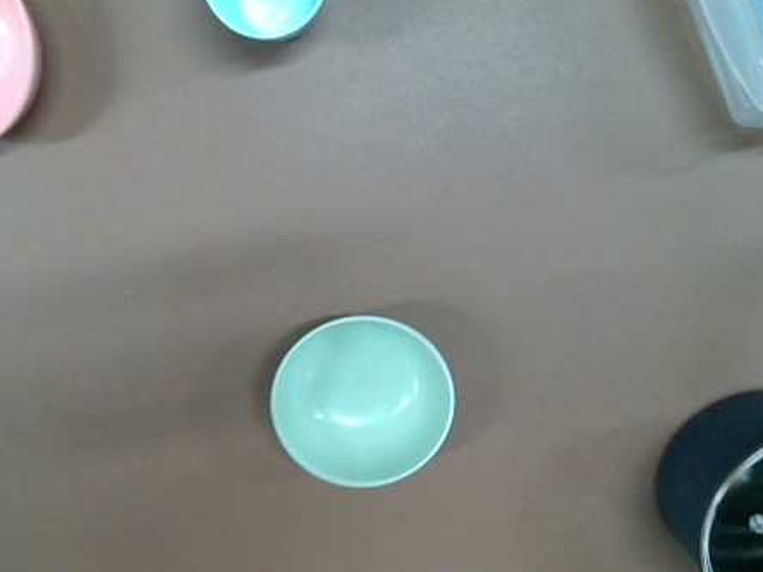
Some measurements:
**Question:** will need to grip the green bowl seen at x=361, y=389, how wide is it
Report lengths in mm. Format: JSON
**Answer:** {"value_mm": 138}

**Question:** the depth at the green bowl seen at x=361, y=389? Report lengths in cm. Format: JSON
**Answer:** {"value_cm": 54.1}

